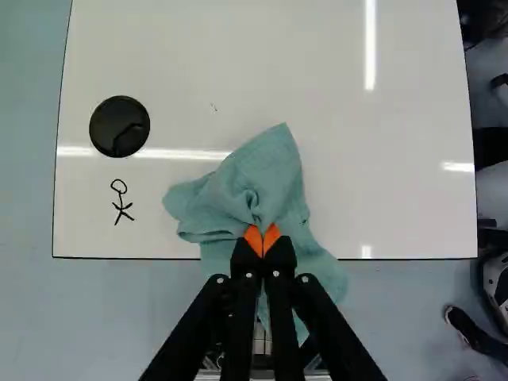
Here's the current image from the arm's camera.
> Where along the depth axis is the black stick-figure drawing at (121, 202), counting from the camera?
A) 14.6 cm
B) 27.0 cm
B
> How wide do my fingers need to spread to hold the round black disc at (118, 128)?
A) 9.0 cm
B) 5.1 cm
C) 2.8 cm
A
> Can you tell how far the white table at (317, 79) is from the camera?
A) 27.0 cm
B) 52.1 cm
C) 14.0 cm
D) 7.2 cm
A
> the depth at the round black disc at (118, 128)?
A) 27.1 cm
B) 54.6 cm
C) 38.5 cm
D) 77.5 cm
A
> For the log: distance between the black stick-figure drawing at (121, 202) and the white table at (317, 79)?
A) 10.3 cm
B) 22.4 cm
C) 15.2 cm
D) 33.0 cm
D
